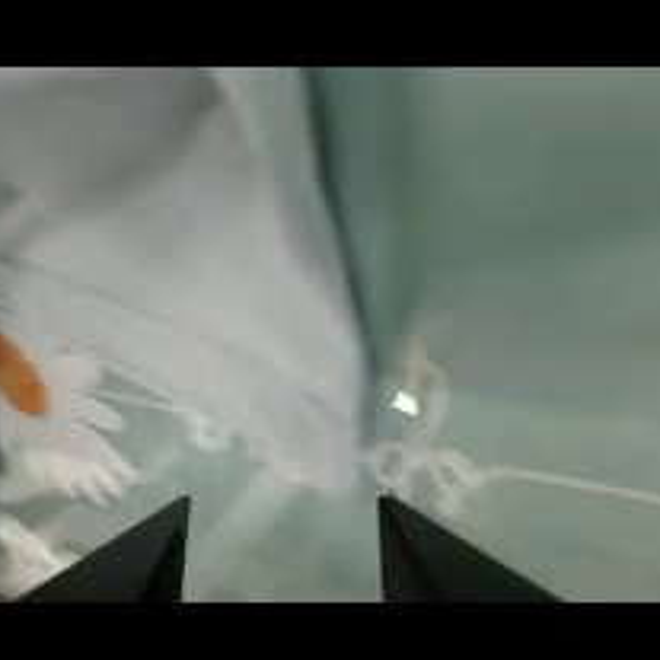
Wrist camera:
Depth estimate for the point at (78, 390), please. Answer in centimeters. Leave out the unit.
26.7
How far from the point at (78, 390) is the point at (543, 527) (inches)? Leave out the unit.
6.8
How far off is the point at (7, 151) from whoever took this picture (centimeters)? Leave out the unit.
21.1
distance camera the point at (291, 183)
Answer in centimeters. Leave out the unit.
16.6
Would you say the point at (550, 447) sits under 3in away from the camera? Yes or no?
No.
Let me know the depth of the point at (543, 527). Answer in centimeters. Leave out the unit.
18.0
